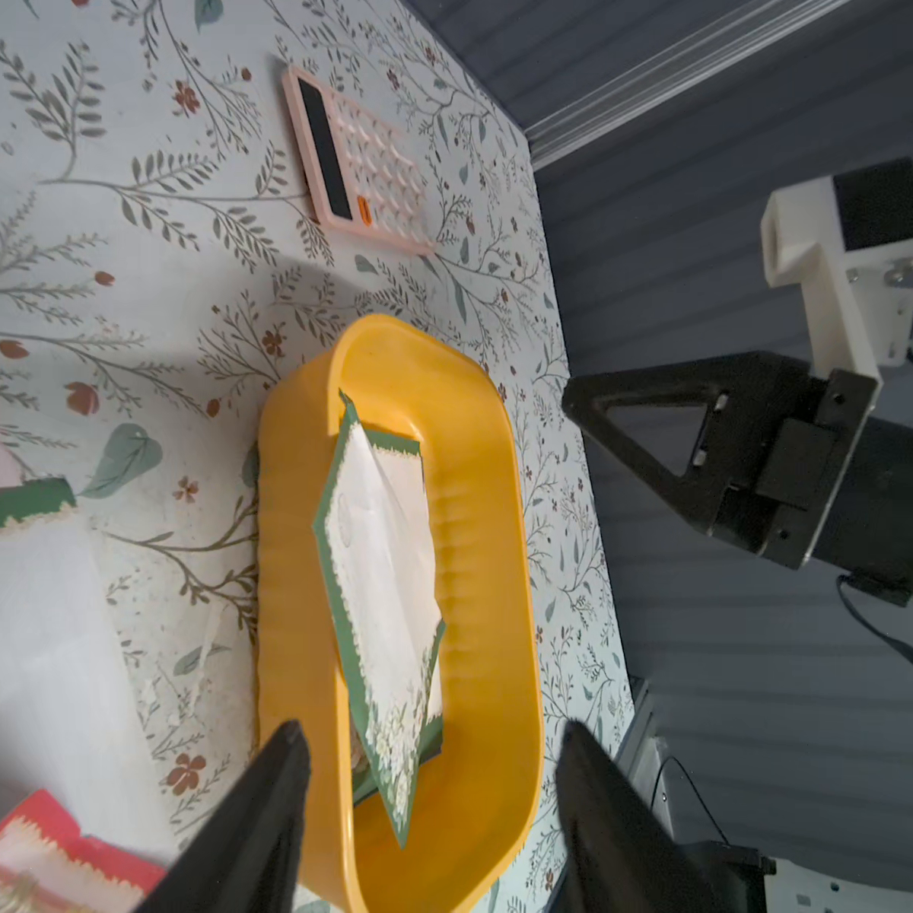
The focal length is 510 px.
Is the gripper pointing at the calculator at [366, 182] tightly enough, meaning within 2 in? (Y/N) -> N
